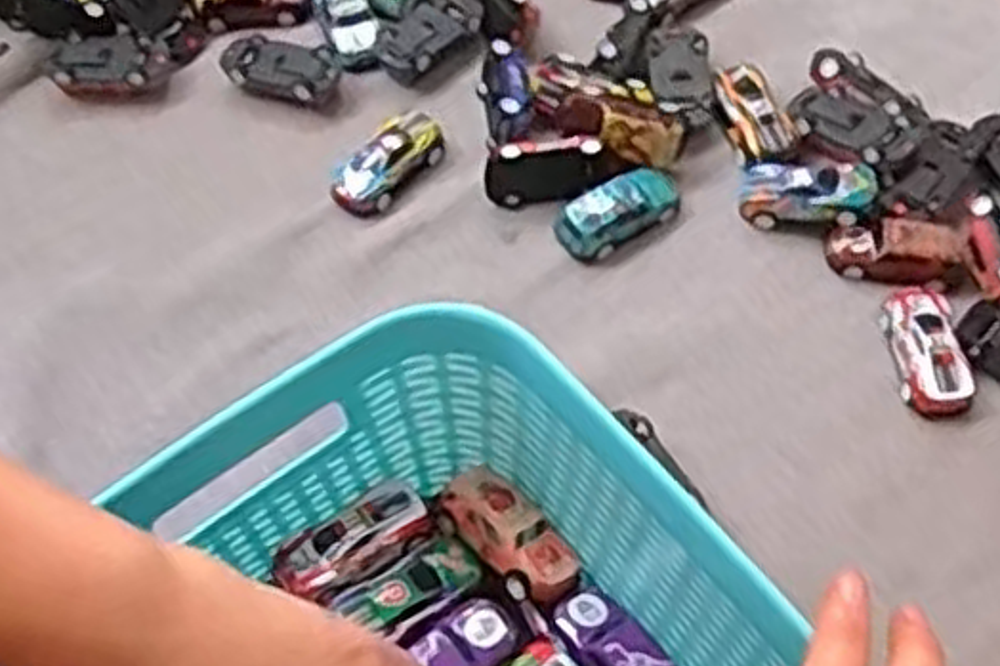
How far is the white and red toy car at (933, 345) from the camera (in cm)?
56.6
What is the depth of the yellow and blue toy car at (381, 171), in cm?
61.6
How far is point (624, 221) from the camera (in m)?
0.591
